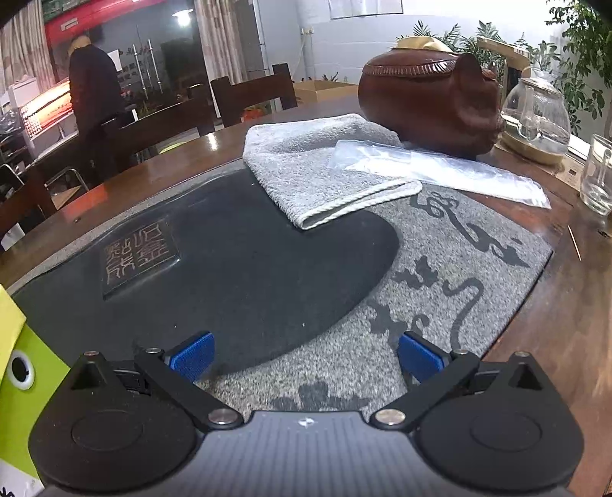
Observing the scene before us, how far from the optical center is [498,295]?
0.17 metres

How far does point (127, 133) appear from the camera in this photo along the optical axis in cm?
76.9

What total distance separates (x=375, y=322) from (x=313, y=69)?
3.67 metres

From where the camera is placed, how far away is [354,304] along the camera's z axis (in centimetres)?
18.5

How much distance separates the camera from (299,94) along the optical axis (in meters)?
1.99

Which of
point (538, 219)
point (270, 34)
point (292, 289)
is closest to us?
point (292, 289)

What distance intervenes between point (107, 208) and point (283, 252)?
0.33 m

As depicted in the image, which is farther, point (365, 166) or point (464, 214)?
point (365, 166)

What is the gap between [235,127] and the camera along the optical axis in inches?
21.88

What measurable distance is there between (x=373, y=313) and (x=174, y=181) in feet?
1.16

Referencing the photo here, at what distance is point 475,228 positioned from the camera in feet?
0.74

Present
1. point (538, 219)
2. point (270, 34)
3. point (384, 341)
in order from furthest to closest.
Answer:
point (270, 34) → point (538, 219) → point (384, 341)

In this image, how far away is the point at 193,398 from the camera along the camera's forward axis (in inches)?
2.48

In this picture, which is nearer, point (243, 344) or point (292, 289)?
point (243, 344)

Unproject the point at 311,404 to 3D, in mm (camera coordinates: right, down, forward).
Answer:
(4, 74, 138)

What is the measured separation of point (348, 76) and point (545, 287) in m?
3.14

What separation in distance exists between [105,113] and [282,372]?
6.570 ft

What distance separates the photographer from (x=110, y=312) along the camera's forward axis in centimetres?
20.6

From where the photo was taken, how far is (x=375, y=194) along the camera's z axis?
27.4cm

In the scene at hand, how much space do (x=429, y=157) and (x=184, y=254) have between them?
0.931ft

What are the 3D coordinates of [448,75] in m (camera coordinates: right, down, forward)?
(0.165, -0.216, 0.246)

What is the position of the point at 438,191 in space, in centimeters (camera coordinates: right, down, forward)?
(14.4, -7.7, 27.7)

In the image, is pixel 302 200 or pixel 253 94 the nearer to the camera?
pixel 302 200
